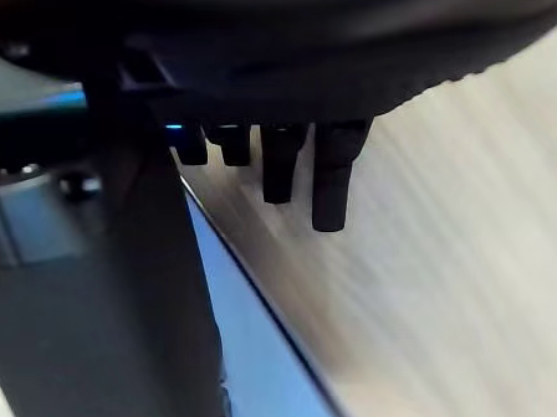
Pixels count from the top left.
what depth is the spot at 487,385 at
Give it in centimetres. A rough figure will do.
about 16 centimetres
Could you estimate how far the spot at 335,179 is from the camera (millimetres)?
about 132 millimetres
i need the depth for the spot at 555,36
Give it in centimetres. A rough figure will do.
about 11 centimetres
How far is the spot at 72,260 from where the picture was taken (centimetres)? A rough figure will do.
about 5 centimetres
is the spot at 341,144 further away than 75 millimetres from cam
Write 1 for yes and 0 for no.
1
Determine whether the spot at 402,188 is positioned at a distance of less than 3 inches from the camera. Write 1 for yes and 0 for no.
0
